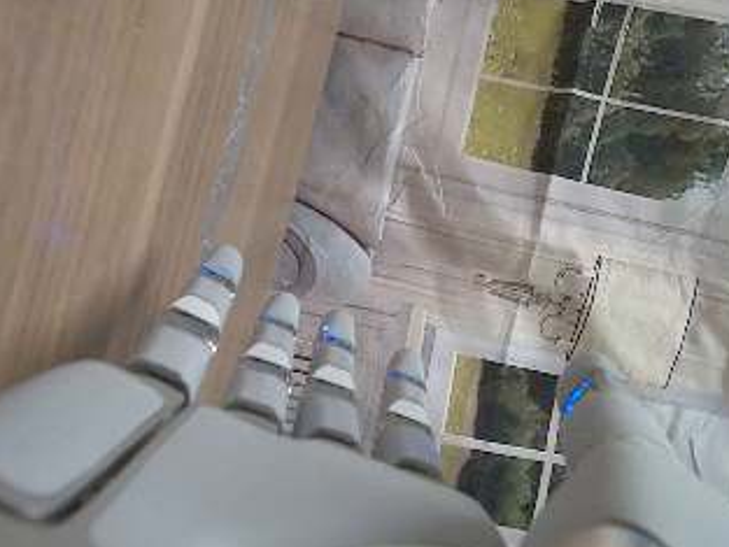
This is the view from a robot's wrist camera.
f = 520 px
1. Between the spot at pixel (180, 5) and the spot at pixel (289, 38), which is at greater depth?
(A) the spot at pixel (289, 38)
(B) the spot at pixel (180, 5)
A
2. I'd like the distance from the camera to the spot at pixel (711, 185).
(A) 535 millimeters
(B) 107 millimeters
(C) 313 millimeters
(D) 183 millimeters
A
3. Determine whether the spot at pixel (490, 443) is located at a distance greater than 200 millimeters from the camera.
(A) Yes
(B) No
A
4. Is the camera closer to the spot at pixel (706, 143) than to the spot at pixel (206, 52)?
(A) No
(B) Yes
A
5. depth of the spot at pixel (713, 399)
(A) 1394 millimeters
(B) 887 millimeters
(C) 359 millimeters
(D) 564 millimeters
D
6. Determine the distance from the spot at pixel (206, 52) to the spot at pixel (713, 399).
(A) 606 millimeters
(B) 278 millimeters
A
